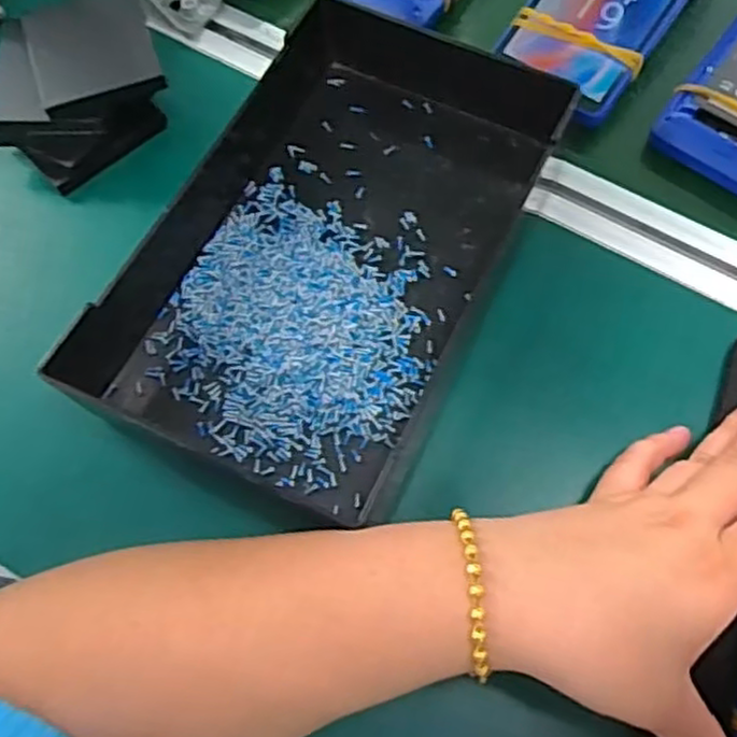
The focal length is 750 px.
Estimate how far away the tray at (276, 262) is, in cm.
40.0
